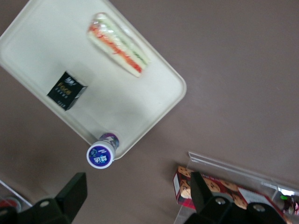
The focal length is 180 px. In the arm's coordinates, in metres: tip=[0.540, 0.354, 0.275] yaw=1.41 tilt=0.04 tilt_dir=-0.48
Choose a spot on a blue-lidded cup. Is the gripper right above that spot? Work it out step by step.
Blue-lidded cup: at (100, 155)
Spot straight below the gripper: (149, 115)
Offset right in the image ≈ -0.097 m
Offset up in the image ≈ -0.065 m
Image right, in the arm's axes = (cos(yaw), sin(yaw)) = (cos(1.41), sin(1.41)) = (0.160, 0.987)
Image up, in the arm's axes = (-sin(yaw), cos(yaw)) = (-0.987, 0.160)
Move = offset right · image right + offset up · image up = -0.097 · (0.160, 0.987) + (-0.065) · (-0.987, 0.160) = (0.049, -0.106) m
Goal = tip + move = (0.540, 0.354) + (0.049, -0.106) = (0.589, 0.248) m
Distance to move = √(0.049² + (-0.106)²) = 0.117 m
Lined up (within 0.02 m)? 0.117 ≥ 0.02, so no
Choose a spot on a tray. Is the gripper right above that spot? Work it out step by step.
Tray: at (117, 103)
Spot straight below the gripper: (149, 115)
Offset right in the image ≈ -0.077 m
Offset up in the image ≈ 0.031 m
Image right, in the arm's axes = (cos(yaw), sin(yaw)) = (cos(1.41), sin(1.41)) = (0.160, 0.987)
Image up, in the arm's axes = (-sin(yaw), cos(yaw)) = (-0.987, 0.160)
Move = offset right · image right + offset up · image up = -0.077 · (0.160, 0.987) + 0.031 · (-0.987, 0.160) = (-0.043, -0.071) m
Goal = tip + move = (0.540, 0.354) + (-0.043, -0.071) = (0.497, 0.283) m
Distance to move = √((-0.043)² + (-0.071)²) = 0.083 m
Lined up (within 0.02 m)? 0.083 ≥ 0.02, so no
